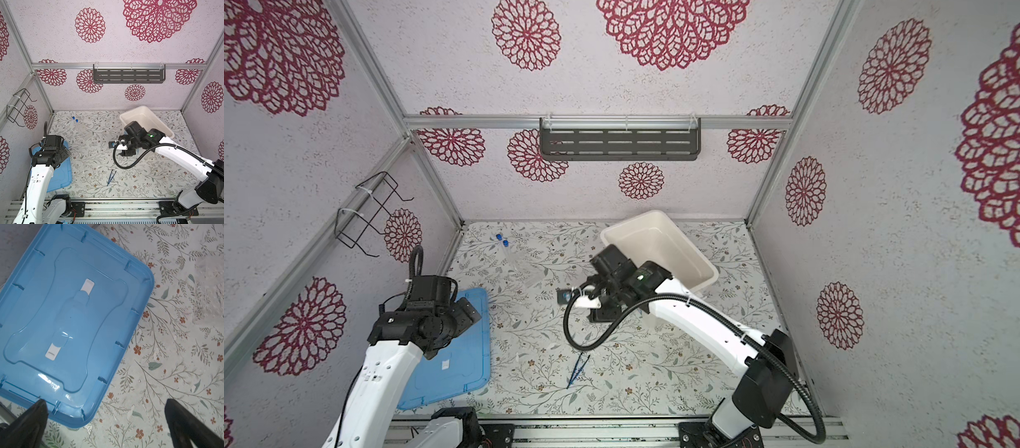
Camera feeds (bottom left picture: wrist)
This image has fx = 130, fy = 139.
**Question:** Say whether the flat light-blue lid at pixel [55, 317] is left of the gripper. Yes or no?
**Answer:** yes

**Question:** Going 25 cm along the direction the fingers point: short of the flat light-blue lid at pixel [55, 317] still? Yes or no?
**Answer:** no

